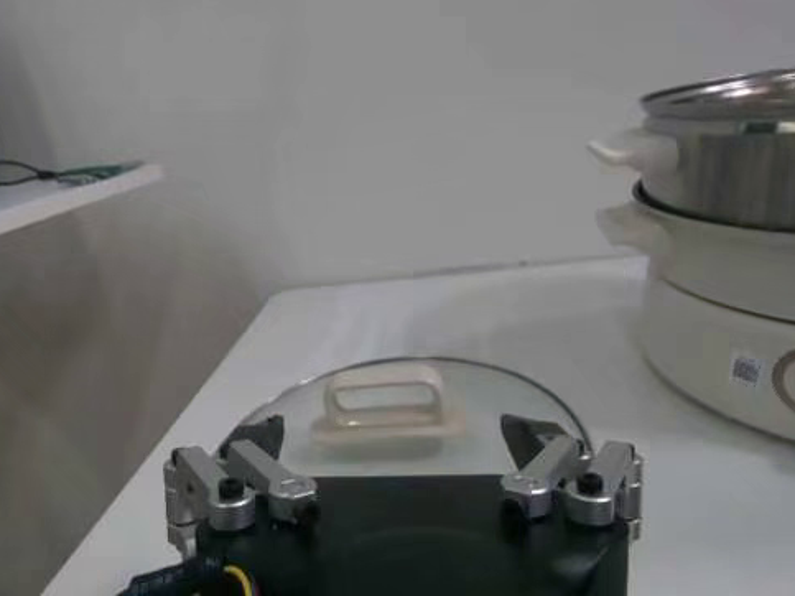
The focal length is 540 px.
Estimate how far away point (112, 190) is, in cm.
55.7
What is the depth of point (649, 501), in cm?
33.1
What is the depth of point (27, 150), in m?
0.79
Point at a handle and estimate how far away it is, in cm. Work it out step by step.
Position in the image: (636, 149)
Edge pixels: (599, 140), (679, 160)
Span in pixels = √((679 − 599)² + (160 − 140)²) = 82 px
Actual span ≈ 6.1 cm
Depth = focal length × actual span / span in pixels = 540 × 6.1 / 82 = 40.2 cm
